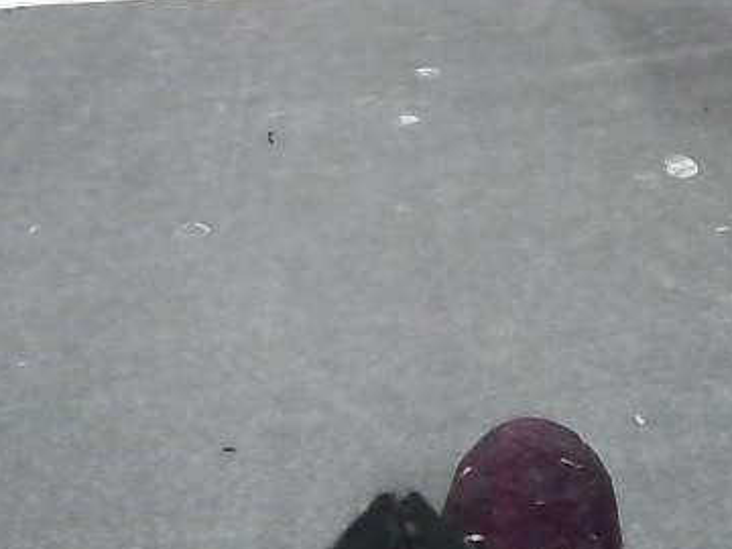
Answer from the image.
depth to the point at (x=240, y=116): 52.2 cm
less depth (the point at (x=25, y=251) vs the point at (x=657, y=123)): the point at (x=25, y=251)
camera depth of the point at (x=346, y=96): 53.7 cm
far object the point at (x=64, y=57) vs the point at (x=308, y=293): the point at (x=64, y=57)
